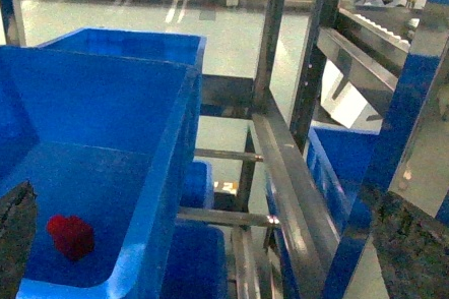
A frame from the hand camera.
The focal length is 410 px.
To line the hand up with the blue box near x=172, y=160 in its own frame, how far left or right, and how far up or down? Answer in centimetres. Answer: Go 0.9 cm left and 16.2 cm down.
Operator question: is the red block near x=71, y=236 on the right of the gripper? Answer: nope
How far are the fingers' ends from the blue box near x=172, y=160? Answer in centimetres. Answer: The gap is 27.9 cm.
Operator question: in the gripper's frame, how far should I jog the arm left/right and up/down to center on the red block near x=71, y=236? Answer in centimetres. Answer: You'd move 12.0 cm left and 27.8 cm down.
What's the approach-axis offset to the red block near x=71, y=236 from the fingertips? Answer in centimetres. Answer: Something like 23.9 cm.
